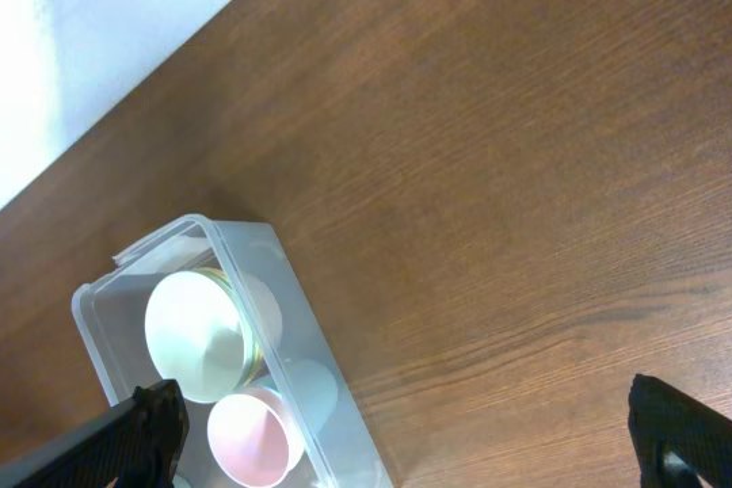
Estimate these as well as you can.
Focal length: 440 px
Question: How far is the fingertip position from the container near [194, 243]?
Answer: Approximately 35.7 cm

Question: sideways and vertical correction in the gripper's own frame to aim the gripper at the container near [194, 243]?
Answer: 18.6 cm left, 9.5 cm down

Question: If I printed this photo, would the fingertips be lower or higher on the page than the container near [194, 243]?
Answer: Lower

